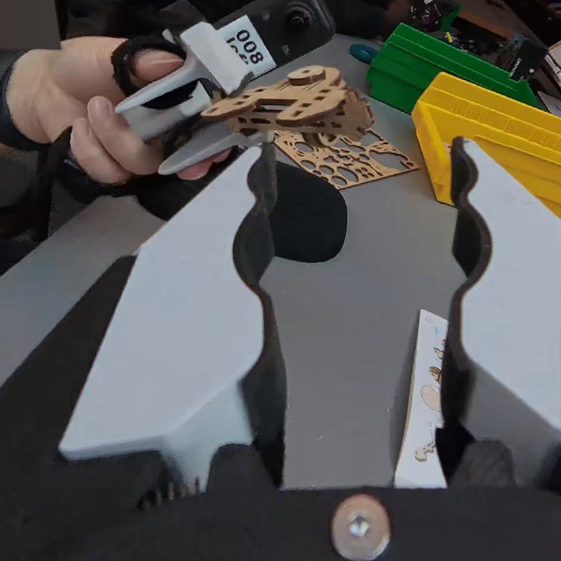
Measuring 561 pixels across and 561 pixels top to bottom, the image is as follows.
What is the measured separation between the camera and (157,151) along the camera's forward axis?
0.29 meters

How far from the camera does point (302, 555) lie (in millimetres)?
55

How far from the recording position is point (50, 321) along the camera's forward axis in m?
0.33

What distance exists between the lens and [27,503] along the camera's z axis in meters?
0.07

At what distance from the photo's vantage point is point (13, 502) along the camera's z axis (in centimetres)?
6.8

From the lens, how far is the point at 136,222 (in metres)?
0.41

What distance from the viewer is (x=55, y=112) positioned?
298mm
